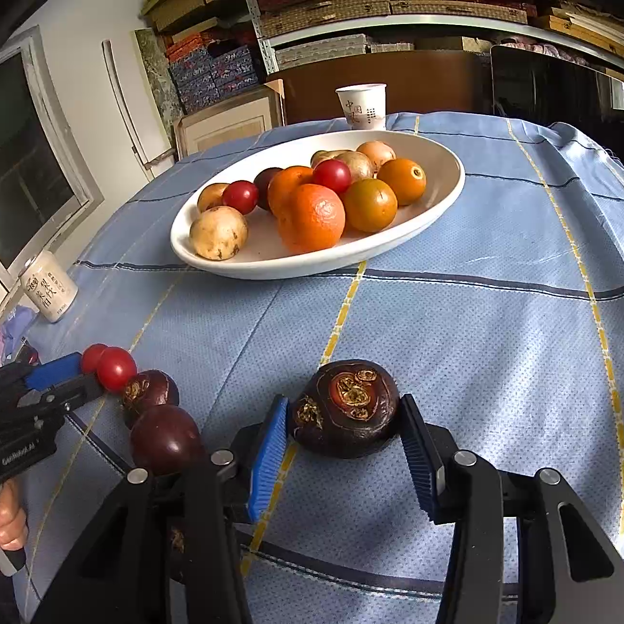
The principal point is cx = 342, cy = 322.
[request] Give three numbers, x, y, z, in centimetres: the position of the paper cup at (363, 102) relative to the camera, with axes x right, y down, z forward.
[reply] (2.4, -30.8, 32.0)
